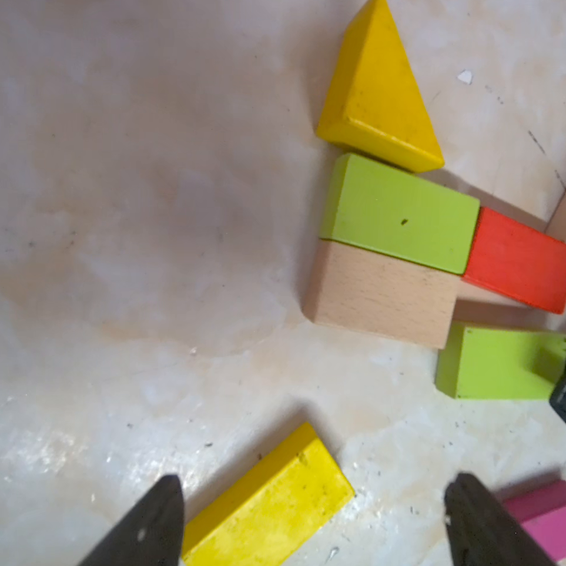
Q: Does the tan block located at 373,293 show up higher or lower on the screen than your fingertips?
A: In the frame, the tan block located at 373,293 appears higher than the fingertips.
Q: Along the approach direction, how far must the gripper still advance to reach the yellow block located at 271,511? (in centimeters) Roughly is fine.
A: Projected onto the approach axis, the distance from the fingertips to the yellow block located at 271,511 comes to 3cm.
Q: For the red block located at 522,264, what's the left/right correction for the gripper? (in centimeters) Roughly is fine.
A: The left/right displacement of the red block located at 522,264 relative to the tool tip is 9cm right.
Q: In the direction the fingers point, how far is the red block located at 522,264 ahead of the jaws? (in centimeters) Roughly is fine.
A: To be level with the red block located at 522,264, the gripper must still advance 9cm.
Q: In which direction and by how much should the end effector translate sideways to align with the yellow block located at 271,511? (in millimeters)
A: For the fingers to line up with the yellow block located at 271,511, the hand should shift 16mm left.
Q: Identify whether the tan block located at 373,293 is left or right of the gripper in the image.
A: The tan block located at 373,293 lies to the gripper's right.
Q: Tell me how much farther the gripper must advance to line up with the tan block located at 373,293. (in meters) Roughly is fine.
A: The forward distance from the fingertips along the gripper's axis to the tan block located at 373,293 is 0.07m.
